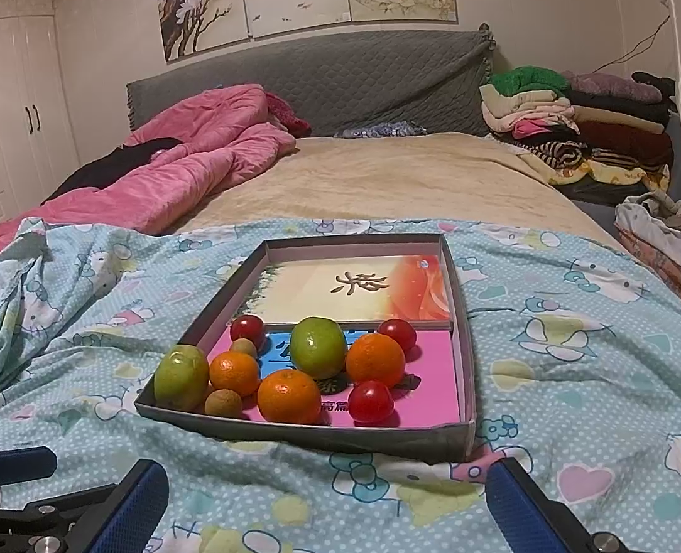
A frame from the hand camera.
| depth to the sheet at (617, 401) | 0.227 metres. |
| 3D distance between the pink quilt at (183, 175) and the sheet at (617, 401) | 0.913 metres. |
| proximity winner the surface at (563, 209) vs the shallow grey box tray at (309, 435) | The shallow grey box tray at (309, 435). |
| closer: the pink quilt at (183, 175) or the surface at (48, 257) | The surface at (48, 257). |
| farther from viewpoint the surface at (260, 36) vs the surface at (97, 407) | The surface at (260, 36). |
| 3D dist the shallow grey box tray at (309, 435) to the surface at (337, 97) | 2.064 metres. |
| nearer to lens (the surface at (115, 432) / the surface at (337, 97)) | The surface at (115, 432). |
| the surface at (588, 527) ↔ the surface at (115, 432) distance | 0.320 metres. |
